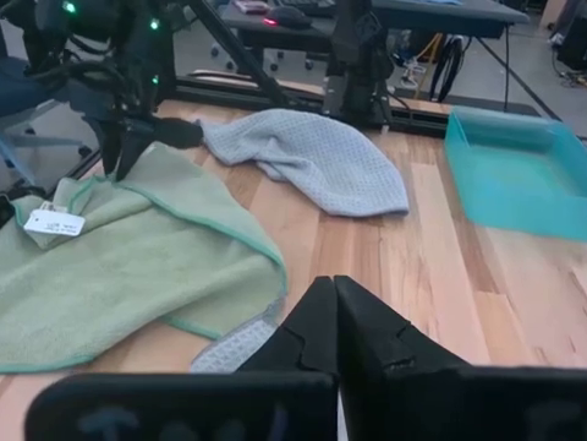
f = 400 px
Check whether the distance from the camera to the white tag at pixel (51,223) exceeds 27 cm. yes
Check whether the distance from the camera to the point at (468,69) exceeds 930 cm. no
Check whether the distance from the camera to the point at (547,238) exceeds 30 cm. yes
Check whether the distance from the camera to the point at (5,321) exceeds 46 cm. no
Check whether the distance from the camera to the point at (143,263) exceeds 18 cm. yes
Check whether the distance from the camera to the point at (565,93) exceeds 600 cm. no
